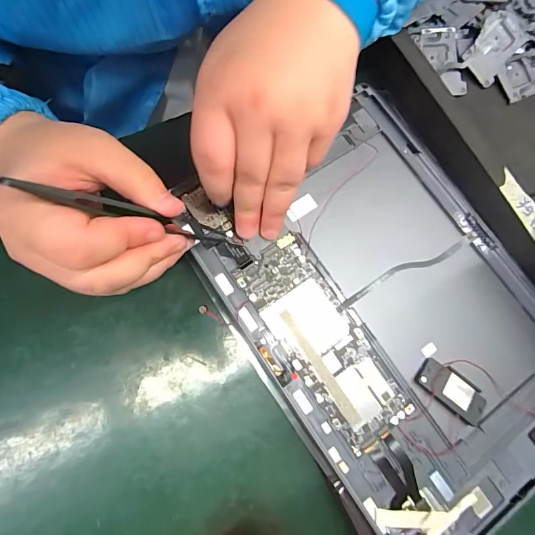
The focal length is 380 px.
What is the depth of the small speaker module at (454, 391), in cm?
22.4
